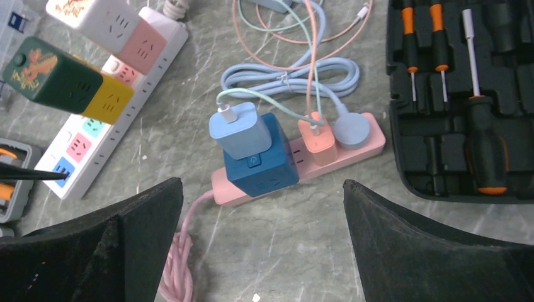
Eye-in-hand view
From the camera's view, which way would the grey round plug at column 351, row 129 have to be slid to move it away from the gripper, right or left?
Right.
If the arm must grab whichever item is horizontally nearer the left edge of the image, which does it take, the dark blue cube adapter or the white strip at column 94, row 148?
The white strip.
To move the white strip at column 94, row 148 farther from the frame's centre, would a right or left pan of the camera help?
Right.
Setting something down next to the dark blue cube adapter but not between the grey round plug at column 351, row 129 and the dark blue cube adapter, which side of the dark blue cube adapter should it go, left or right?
Left.
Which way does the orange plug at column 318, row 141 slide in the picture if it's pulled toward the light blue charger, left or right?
Left.
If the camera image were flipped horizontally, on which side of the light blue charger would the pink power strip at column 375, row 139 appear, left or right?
Left.
